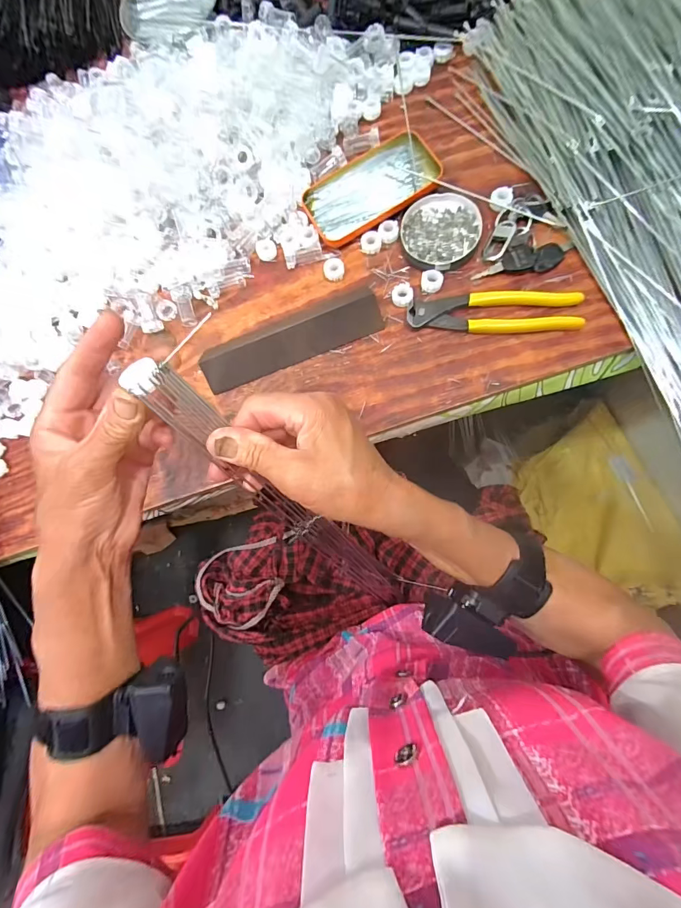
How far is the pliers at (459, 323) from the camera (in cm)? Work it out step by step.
Opposite edges: (406, 318), (583, 318)
True size across the view ≈ 17.6 cm
Size in the image = 583 - 406 = 177 px
Focal length ≈ 410 px
Distance = focal length * true size / size in the image = 410 * 17.6 / 177 = 40.8 cm
